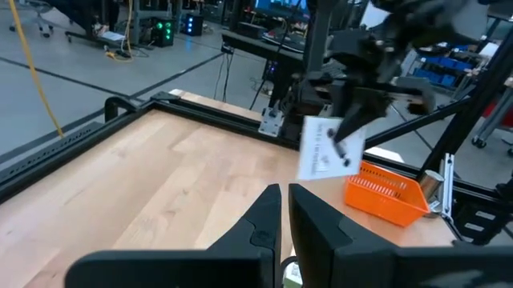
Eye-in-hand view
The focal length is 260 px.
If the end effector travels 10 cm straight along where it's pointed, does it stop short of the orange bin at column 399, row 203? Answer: Yes
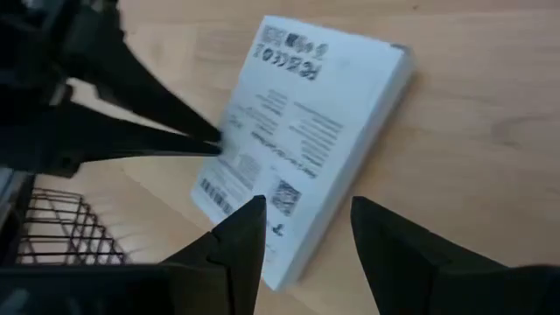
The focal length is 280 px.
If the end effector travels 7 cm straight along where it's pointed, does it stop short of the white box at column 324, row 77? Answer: No
